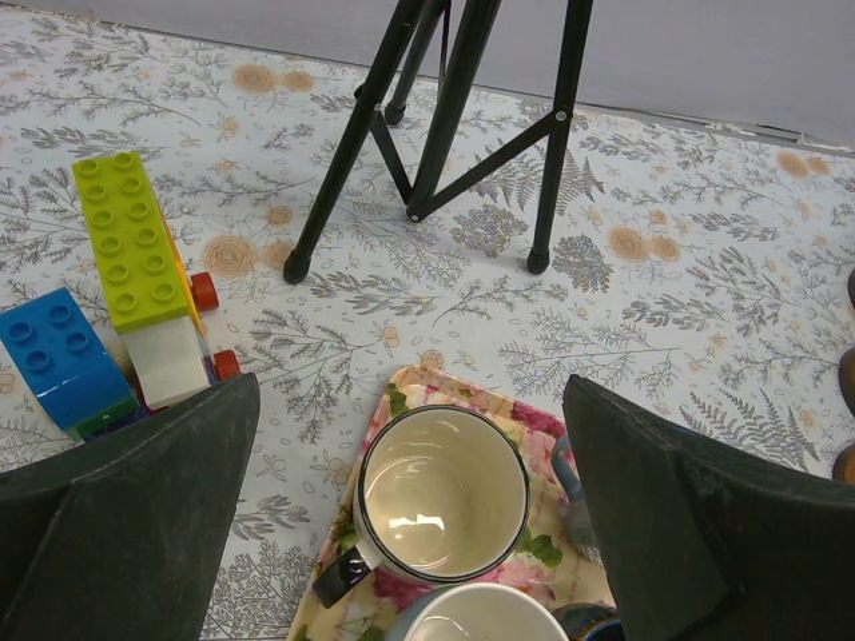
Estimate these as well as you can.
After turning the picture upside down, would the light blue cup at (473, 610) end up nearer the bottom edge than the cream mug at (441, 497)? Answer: No
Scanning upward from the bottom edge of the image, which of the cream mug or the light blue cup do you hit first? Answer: The light blue cup
